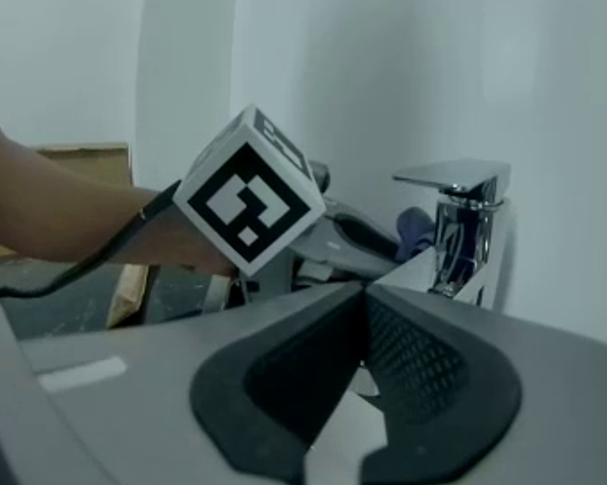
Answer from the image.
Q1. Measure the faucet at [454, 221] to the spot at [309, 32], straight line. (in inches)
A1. That's roughly 13.3 inches.

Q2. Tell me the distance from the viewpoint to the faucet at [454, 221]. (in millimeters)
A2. The faucet at [454, 221] sits about 157 millimeters away.

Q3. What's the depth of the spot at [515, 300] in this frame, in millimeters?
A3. Close to 211 millimeters.

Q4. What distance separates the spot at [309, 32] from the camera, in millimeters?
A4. Close to 310 millimeters.

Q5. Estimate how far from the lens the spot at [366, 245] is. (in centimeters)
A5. Approximately 25.3 centimeters.

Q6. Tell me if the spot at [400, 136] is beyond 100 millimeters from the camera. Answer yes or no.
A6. Yes

